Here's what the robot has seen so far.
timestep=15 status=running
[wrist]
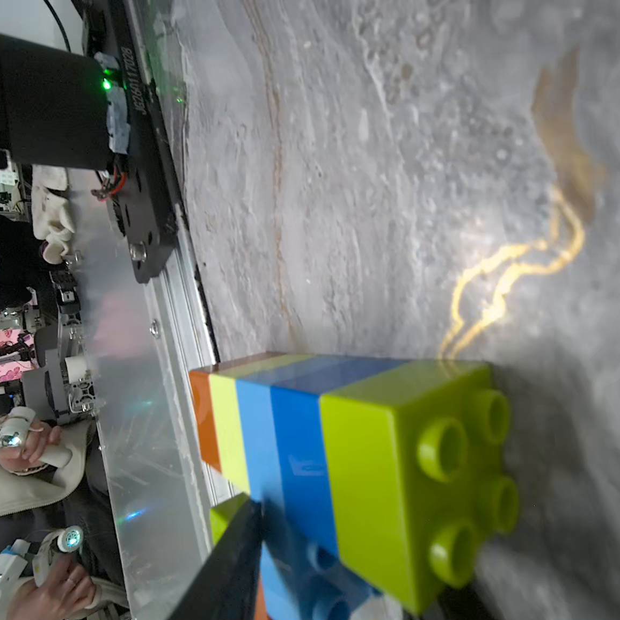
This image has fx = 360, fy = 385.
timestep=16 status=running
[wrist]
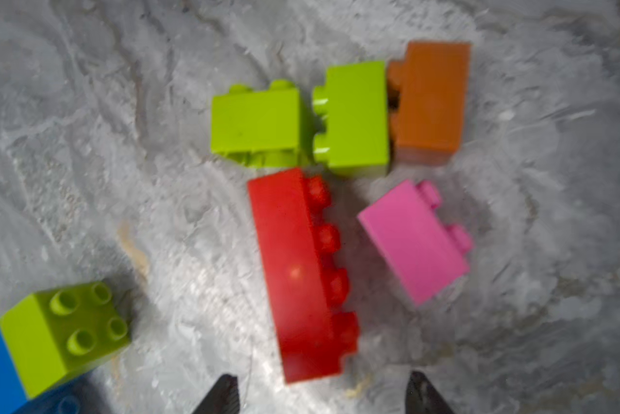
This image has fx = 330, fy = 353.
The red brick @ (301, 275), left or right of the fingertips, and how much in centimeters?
About 0.8cm to the left.
